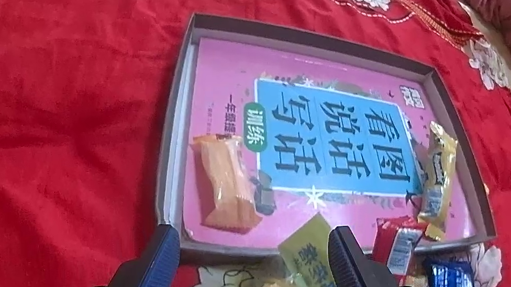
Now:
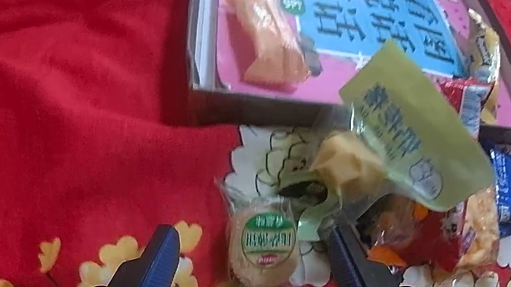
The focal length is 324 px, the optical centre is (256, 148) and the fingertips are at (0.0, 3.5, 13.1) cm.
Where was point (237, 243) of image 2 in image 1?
out of view
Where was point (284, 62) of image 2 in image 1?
[238, 212]
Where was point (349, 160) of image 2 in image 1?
out of view
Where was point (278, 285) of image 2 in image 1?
out of view
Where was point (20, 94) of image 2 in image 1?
[21, 225]
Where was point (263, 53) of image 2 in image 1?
[220, 204]
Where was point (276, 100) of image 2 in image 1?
[226, 253]
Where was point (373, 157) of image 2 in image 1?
out of view
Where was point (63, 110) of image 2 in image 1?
[58, 248]
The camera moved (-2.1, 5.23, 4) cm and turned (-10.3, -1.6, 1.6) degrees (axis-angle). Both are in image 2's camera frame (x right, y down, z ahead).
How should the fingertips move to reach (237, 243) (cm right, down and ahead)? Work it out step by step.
In image 1: out of view, so can't triangulate
Depth ≈ 13.5 cm
Right of the camera = (x - centre x) * depth / focal length = (237 - 256) * 13.5 / 324 = -0.8 cm
Down from the camera = (y - centre y) * depth / focal length = (243 - 148) * 13.5 / 324 = 4.0 cm
From the fingertips = (right, down, depth) - fingertips = (-0.8, 4.0, 13.5) - (0.0, 3.5, 13.1) = (-0.8, 0.5, 0.4) cm
Is that point where the fingertips would close? yes
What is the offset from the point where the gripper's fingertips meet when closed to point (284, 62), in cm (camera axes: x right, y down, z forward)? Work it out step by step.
In image 1: (238, 212)
Lens distortion: small
With the camera's turn undone = (238, 212) rotated by (10.3, 1.6, -1.6) degrees = (248, 153)
Disparity in y = 153 - 62 = 91 px
Pixels from centre = 153 - 148 = 5 px
Depth = (focal length * move down - pixels from centre * move ahead) / disparity = (324 * 5.23 - 5 * 4) / 91 = (1694.52 - 20) / 91 = 1674.52 / 91 = 18.4 cm
Right of the camera = (x - centre x) * depth / focal length = (284 - 256) * 18.4 / 324 = 1.6 cm
Down from the camera = (y - centre y) * depth / focal length = (62 - 148) * 18.4 / 324 = -4.9 cm
From the fingertips = (right, down, depth) - fingertips = (1.6, -4.9, 18.4) - (0.0, 3.5, 13.1) = (1.6, -8.4, 5.3) cm
Is that point where the fingertips would close? no
